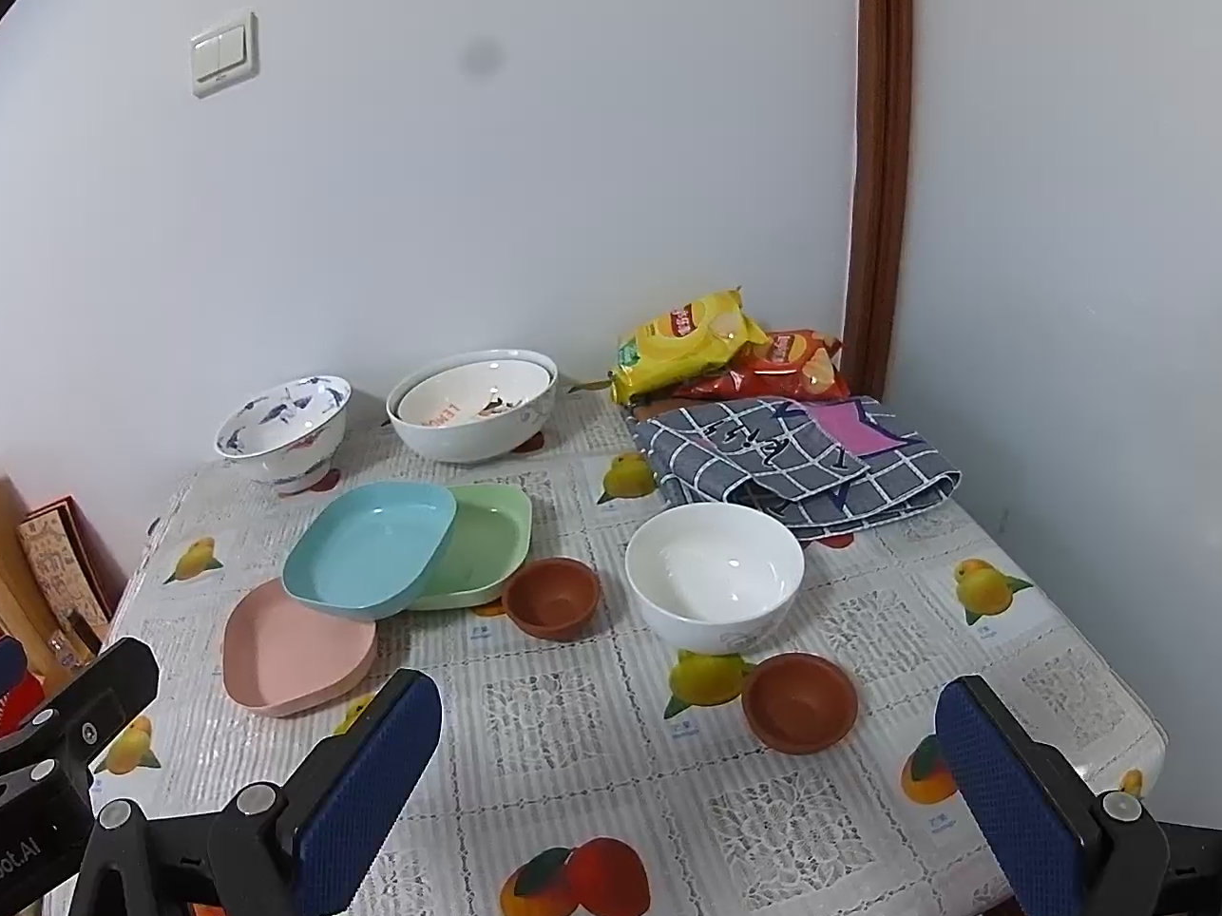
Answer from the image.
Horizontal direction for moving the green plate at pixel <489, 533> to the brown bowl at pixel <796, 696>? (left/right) Right.
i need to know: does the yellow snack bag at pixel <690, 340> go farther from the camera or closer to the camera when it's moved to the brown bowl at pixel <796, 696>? Closer.
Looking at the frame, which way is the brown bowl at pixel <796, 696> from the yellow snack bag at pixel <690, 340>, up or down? Down.
